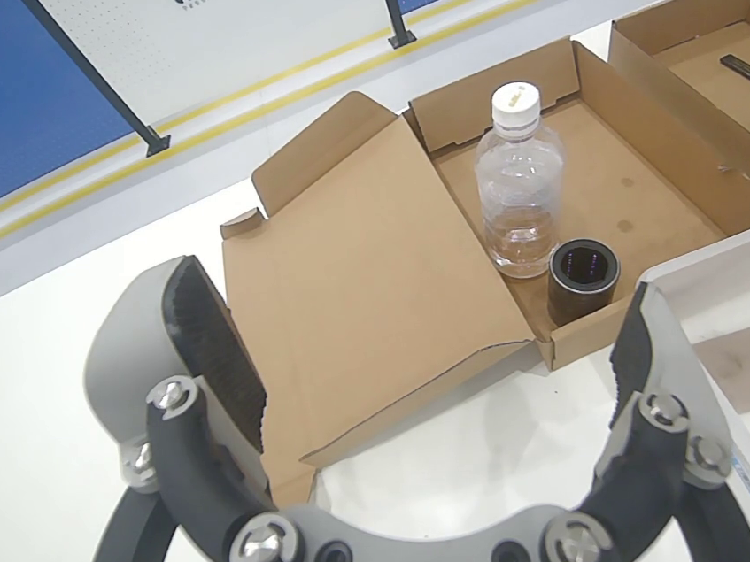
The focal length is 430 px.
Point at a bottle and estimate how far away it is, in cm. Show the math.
Location: (519, 165)
Edges: (477, 176), (560, 184)
Apparent size = √((560 − 477)² + (184 − 176)²) = 83 px
Actual size ≈ 6.1 cm
Distance from the camera = focal length × actual size ÷ apparent size = 430 × 6.1 ÷ 83 = 31.6 cm
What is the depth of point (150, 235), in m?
0.572
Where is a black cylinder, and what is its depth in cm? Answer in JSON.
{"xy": [582, 268], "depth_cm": 33.8}
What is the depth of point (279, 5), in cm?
203.4
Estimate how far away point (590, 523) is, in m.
0.060
